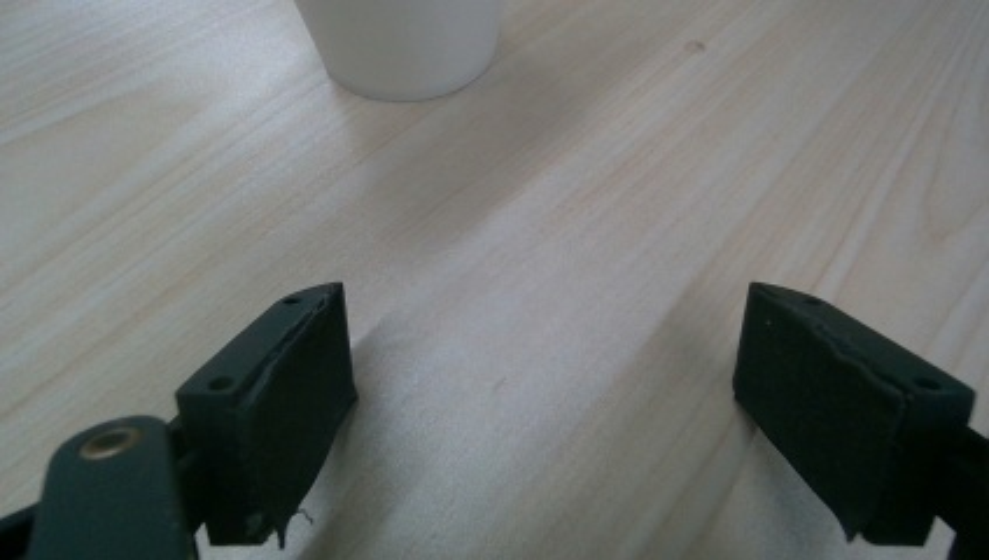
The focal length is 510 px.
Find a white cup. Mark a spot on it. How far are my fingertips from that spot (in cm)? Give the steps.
Where the fingertips would meet: pixel (537, 313), depth ~ 11.4 cm
White cup: pixel (407, 50), depth ~ 12.8 cm
Ahead = object depth - fingertip depth = 12.8 - 11.4 = 1.4 cm
Right of the fingertips ~ -3.2 cm
Down from the fingertips ~ -6.6 cm
Distance = sqrt(ahead**2 + right**2 + down**2) = sqrt(1.4**2 + (-3.2)**2 + (-6.6)**2) = 7.5 cm
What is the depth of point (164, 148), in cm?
13.6
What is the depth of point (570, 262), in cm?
11.8
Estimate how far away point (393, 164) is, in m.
0.133
